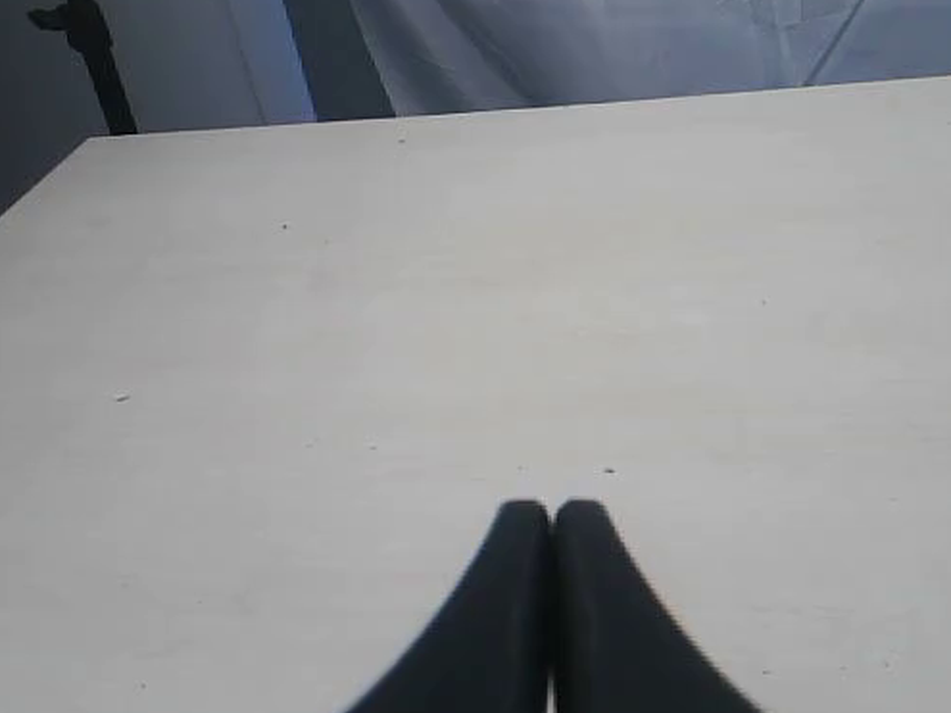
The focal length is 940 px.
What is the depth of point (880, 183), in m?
0.542
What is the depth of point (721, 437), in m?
0.382
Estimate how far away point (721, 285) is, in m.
0.474
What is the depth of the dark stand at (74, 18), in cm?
73.6
